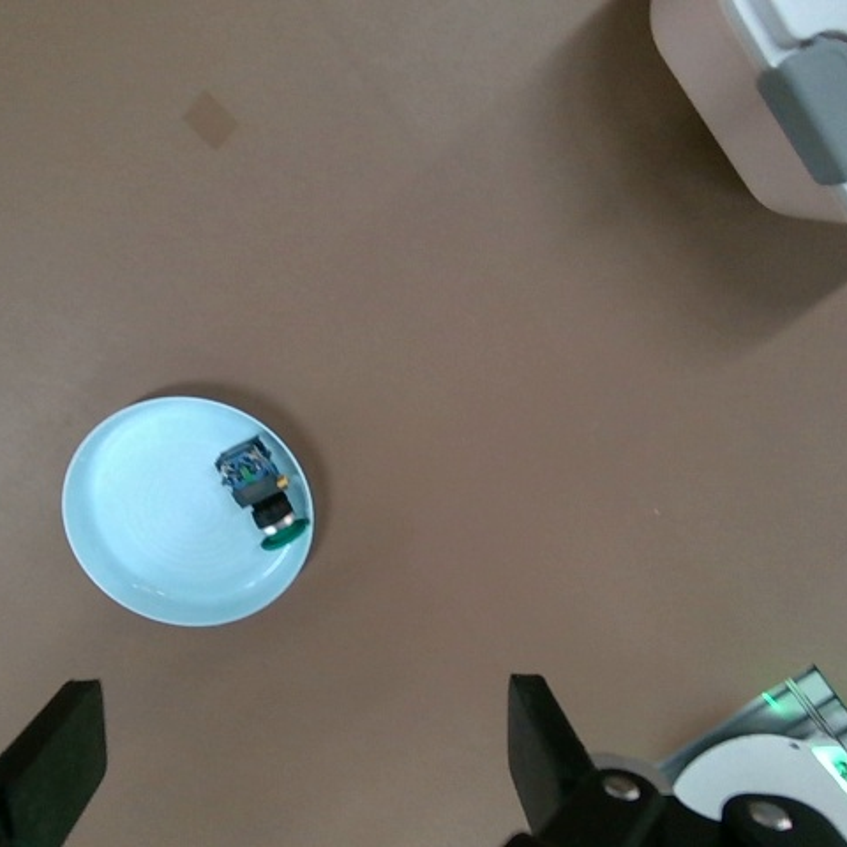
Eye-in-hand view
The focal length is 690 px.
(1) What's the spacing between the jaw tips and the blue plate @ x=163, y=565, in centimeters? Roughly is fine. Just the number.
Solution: 40
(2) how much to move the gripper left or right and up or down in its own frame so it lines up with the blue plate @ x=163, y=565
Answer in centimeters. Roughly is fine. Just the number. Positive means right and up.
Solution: [-14, -7]
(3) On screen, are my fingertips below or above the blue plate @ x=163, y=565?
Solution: below
